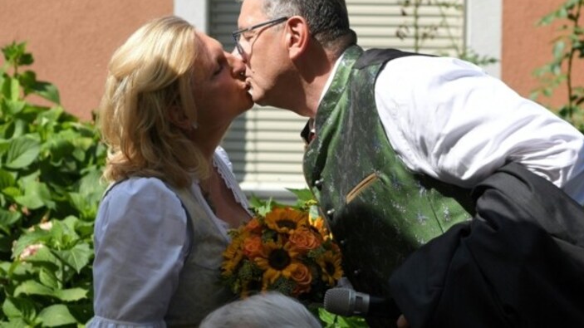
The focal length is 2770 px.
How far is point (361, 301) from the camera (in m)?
5.390
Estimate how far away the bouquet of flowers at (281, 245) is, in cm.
610.2
